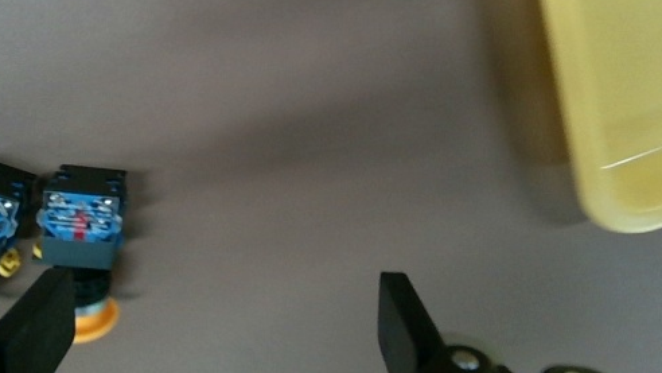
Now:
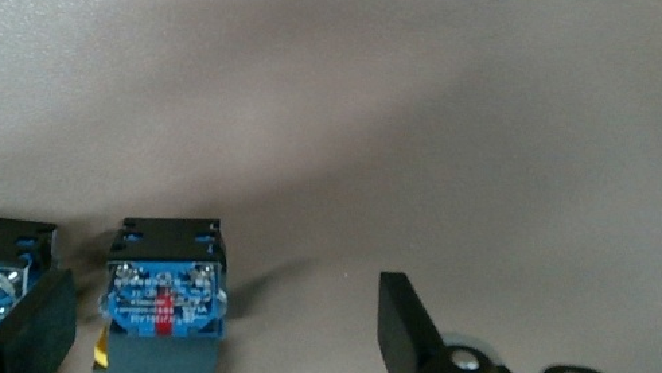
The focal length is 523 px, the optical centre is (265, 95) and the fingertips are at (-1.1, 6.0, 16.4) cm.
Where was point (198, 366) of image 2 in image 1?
[100, 262]
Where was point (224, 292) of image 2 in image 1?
[120, 217]
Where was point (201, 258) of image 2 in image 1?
[107, 194]
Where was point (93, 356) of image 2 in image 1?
[32, 251]
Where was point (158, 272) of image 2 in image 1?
[77, 200]
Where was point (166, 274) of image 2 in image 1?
[82, 202]
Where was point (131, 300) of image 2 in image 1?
[58, 217]
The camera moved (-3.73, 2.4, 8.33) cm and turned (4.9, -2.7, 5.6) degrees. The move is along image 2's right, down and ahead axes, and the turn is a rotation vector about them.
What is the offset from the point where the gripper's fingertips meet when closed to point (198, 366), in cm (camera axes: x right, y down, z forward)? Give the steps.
In image 1: (100, 262)
Lens distortion: small
Without the rotation = (100, 262) rotated by (-4.9, 2.7, -5.6) degrees = (141, 325)
Disparity in x = 141 - 198 = -57 px
Pixels from centre = 141 - 265 = -124 px
Depth = (focal length × move right - pixels from centre × move ahead) / disparity = (523 × (-3.73) - (-124) × 8.33) / (-57) = (-1950.79 - (-1032.92)) / (-57) = -917.87 / (-57) = 16.1 cm
Right of the camera ≈ -2.1 cm
Down from the camera ≈ 8.5 cm
From the fingertips = (right, down, depth) - fingertips = (-2.1, 8.5, 16.1) - (-1.1, 6.0, 16.4) = (-1.0, 2.5, -0.3) cm
Would closing now pinch that exact spot? no
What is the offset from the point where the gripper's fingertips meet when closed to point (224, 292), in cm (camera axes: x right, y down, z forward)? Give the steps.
In image 1: (120, 217)
Lens distortion: small
Without the rotation = (120, 217) rotated by (-4.9, 2.7, -5.6) degrees = (158, 276)
Disparity in x = 158 - 224 = -66 px
Pixels from centre = 158 - 265 = -107 px
Depth = (focal length × move right - pixels from centre × move ahead) / disparity = (523 × (-3.73) - (-107) × 8.33) / (-66) = (-1950.79 - (-891.31)) / (-66) = -1059.48 / (-66) = 16.1 cm
Right of the camera = (x - centre x) × depth / focal length = (224 - 265) × 16.1 / 523 = -1.3 cm
Down from the camera = (y - centre y) × depth / focal length = (292 - 95) × 16.1 / 523 = 6.1 cm
From the fingertips = (right, down, depth) - fingertips = (-1.3, 6.1, 16.1) - (-1.1, 6.0, 16.4) = (-0.2, 0.1, -0.3) cm
Would closing now pinch that exact spot? yes
